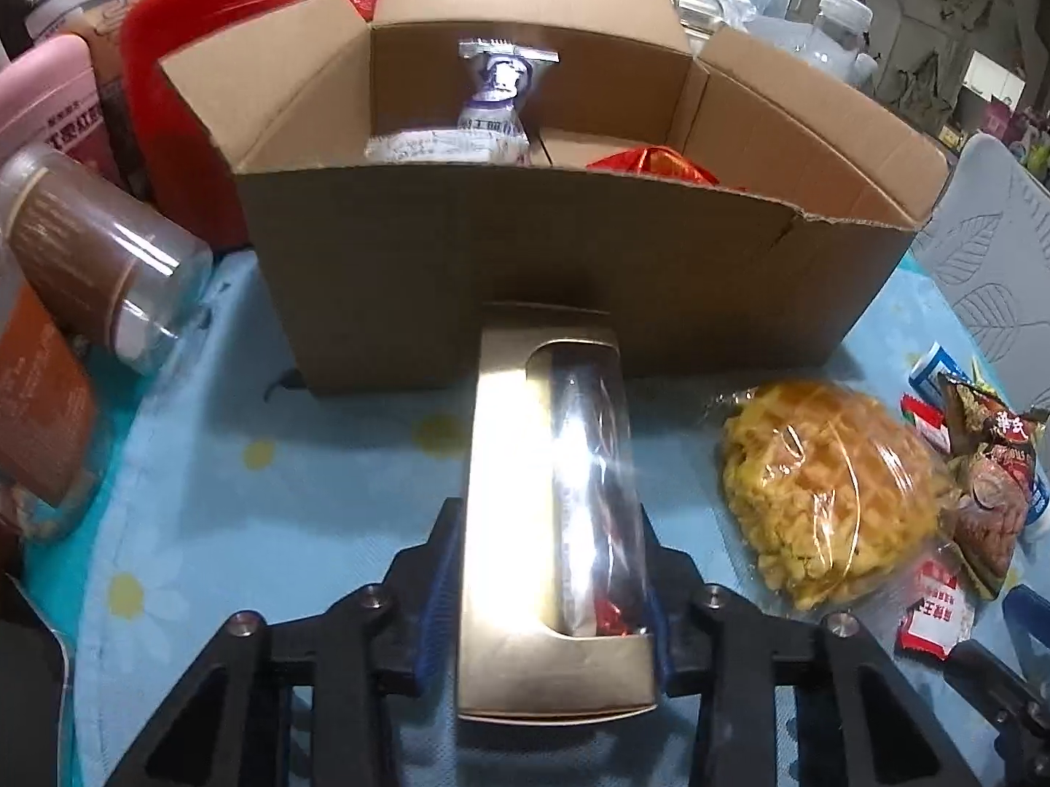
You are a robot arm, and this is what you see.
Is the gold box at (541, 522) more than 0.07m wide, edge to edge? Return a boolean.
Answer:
False
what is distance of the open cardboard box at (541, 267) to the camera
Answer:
11.1cm
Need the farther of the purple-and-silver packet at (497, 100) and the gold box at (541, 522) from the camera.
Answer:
The purple-and-silver packet
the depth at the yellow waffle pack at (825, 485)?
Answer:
11.5cm
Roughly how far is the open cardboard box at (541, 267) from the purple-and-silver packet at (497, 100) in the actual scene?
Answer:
17.5cm
